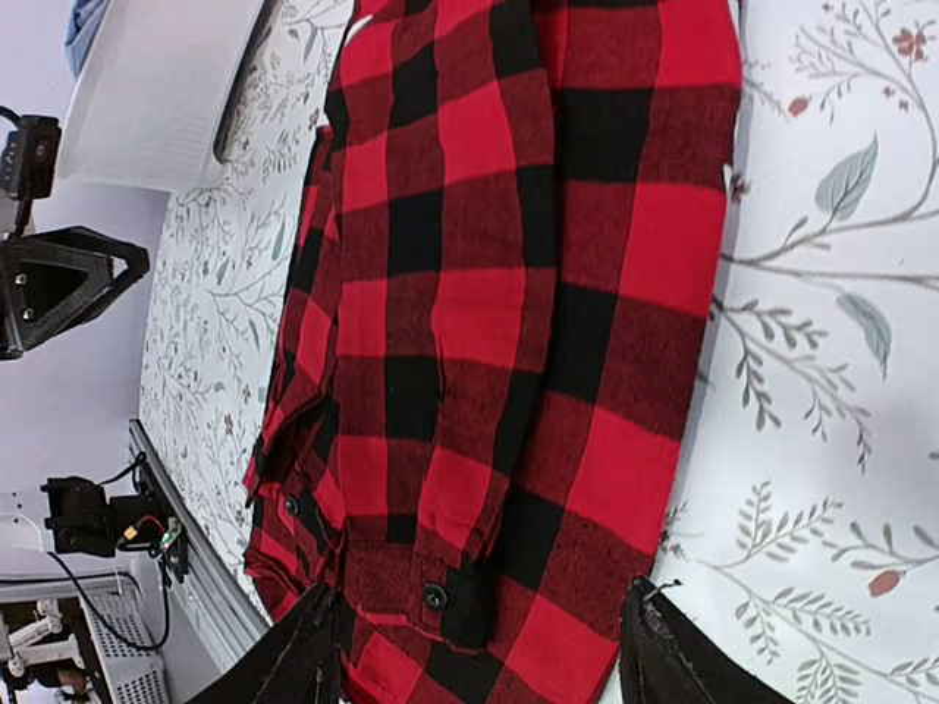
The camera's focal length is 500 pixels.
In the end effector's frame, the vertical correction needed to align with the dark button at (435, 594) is 8.8 cm down.
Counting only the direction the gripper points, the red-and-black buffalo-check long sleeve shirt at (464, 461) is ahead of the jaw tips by 9.1 cm.
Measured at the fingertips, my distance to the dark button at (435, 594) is 11.3 cm.
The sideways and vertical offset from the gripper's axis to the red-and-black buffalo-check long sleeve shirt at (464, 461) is 0.4 cm to the left and 3.2 cm down.
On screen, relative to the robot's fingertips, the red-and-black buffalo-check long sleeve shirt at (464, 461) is higher.
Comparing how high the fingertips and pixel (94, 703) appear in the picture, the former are higher.
